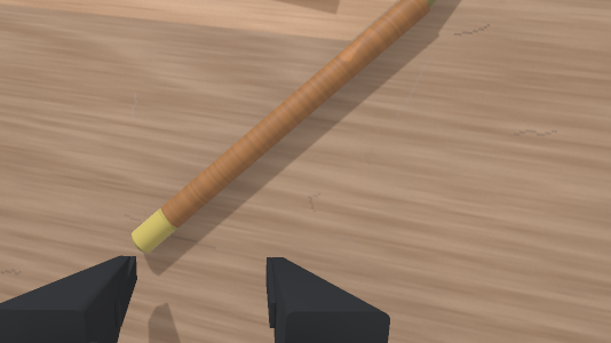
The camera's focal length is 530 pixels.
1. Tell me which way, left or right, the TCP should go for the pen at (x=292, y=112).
Right, I think.
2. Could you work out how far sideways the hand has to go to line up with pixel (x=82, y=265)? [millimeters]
For pixel (x=82, y=265): 39 millimeters left.
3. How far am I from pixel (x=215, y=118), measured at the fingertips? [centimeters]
Around 4.5 centimeters, I'd say.
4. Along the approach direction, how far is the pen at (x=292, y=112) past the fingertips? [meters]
0.012 meters in the pointing direction.
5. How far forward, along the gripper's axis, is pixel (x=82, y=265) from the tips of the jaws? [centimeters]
1.4 centimeters ahead.
